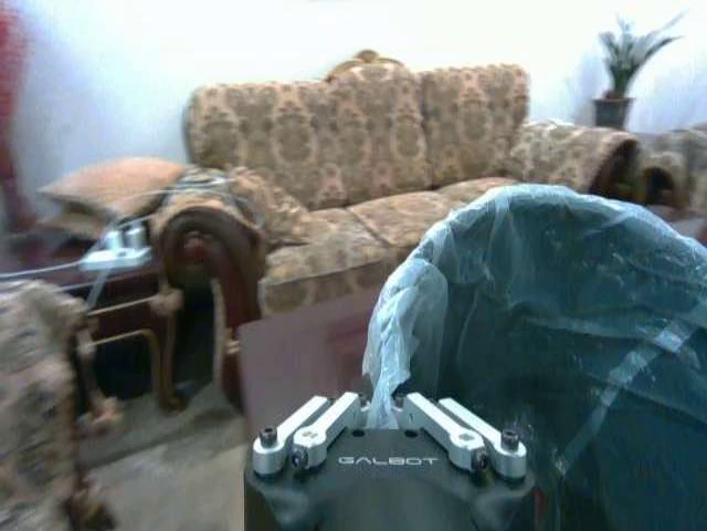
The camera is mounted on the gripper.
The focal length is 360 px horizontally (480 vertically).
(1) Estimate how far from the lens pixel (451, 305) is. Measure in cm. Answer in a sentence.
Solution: The depth is 23.7 cm.
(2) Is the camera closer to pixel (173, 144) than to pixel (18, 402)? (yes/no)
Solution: No.
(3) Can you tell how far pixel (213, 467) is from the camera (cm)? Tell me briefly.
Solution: 124.2 cm.
